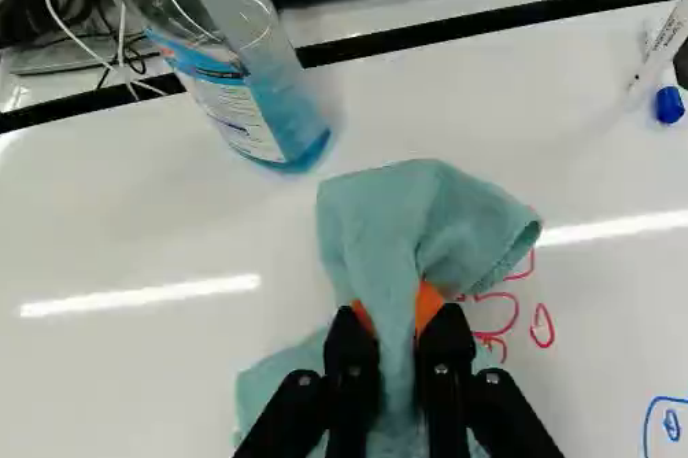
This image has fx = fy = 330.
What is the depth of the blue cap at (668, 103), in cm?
27.2
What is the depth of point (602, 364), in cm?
20.1
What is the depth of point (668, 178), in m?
0.247
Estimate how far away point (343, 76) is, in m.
0.328
